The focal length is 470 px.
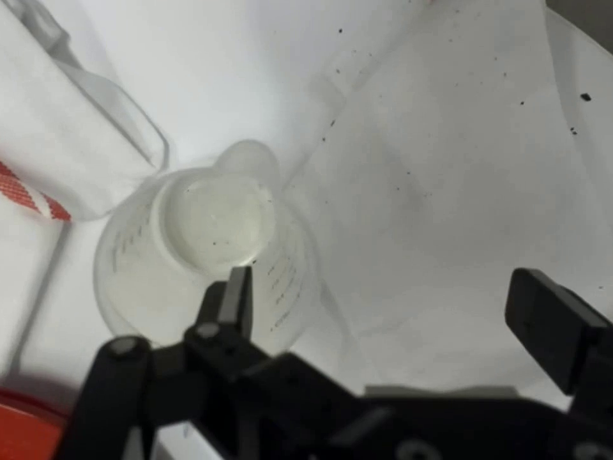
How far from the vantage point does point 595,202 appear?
0.231 m

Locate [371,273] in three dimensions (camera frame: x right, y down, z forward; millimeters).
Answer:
(37, 25, 264)

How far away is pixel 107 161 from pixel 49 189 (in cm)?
3.3

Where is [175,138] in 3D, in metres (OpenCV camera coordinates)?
(-0.067, -0.047, 0.238)

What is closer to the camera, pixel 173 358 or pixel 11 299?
pixel 173 358

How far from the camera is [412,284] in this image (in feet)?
0.871

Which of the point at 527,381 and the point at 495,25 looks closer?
the point at 495,25

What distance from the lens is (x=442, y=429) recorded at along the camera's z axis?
87 mm

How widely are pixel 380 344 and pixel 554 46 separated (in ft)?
0.606

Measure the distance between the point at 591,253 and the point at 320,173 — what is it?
0.144 meters

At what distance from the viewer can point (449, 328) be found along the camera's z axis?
27.1cm

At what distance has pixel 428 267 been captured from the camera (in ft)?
0.858

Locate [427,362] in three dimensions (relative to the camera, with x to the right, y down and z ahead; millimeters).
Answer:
(69, 76, 269)

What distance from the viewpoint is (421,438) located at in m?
0.076

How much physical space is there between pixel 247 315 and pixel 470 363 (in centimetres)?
17.9

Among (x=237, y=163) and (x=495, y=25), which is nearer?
(x=495, y=25)

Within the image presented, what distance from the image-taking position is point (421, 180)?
24.4cm

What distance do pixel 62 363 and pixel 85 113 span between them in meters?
0.144

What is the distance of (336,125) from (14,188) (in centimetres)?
15.4

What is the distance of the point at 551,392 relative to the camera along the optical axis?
24.3cm

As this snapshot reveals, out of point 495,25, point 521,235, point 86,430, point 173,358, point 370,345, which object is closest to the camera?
point 86,430

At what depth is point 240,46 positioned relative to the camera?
0.229 metres

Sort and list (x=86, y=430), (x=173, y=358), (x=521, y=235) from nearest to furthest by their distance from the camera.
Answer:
1. (x=86, y=430)
2. (x=173, y=358)
3. (x=521, y=235)
